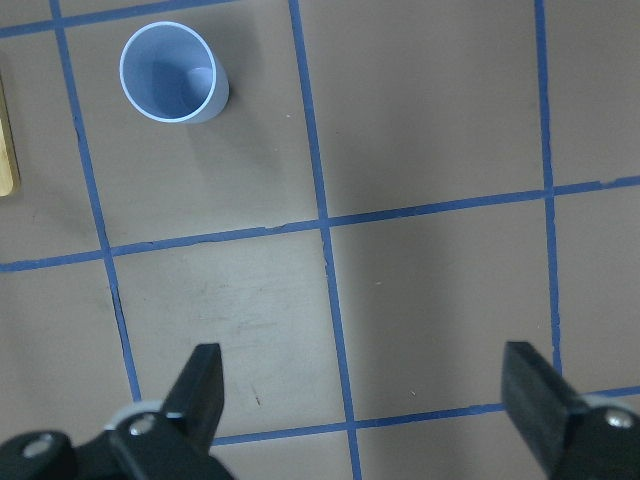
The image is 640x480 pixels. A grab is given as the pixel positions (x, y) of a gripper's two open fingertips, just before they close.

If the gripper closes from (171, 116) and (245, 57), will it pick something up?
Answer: No

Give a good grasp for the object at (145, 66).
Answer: [[155, 124], [196, 29]]

